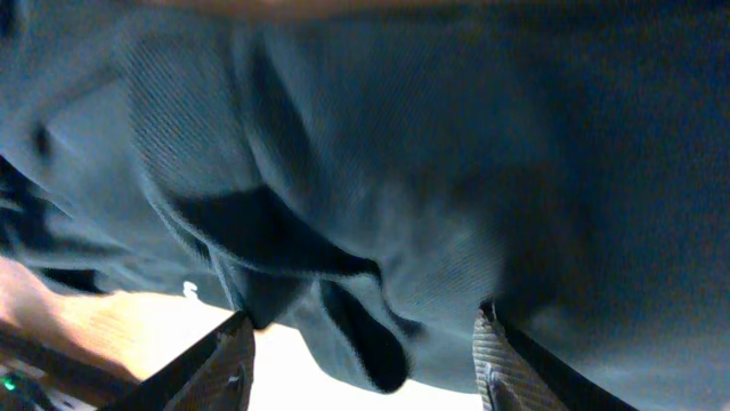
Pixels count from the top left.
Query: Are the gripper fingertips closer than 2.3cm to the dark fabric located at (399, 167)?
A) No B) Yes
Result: A)
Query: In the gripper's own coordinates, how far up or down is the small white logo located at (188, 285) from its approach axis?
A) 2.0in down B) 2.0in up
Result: A)
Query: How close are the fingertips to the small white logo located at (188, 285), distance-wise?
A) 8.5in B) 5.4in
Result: B)
